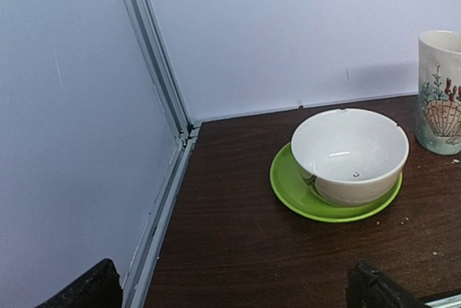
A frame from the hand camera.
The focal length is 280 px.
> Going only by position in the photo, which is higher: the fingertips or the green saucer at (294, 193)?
the green saucer at (294, 193)
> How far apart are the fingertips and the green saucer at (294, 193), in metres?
0.209
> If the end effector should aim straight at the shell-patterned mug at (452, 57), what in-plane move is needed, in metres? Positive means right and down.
[+0.224, -0.072]
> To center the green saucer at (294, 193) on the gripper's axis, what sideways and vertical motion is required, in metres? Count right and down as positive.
[+0.066, +0.089]
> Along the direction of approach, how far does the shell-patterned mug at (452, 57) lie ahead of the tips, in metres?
0.165
